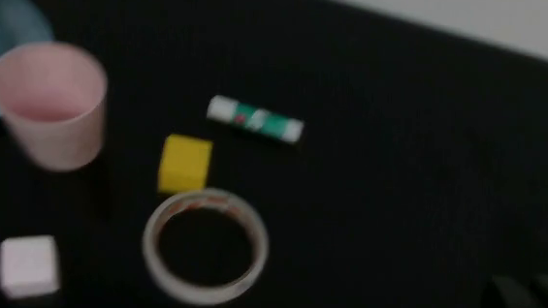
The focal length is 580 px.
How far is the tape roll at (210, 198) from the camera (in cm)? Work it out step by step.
True size ≈ 9.8 cm
Opposite edges: (143, 246), (268, 246)
Size in the image = 268 - 143 = 125 px
Depth = focal length * true size / size in the image = 580 * 9.8 / 125 = 45.5 cm
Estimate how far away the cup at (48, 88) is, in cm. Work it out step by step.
True size ≈ 10.7 cm
Opposite edges: (20, 46), (95, 156)
Size in the image = sqrt((95 - 20)^2 + (156 - 46)^2) = 133 px
Depth = focal length * true size / size in the image = 580 * 10.7 / 133 = 46.7 cm
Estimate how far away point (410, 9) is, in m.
0.708
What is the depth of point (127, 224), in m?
0.483
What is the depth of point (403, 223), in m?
0.544
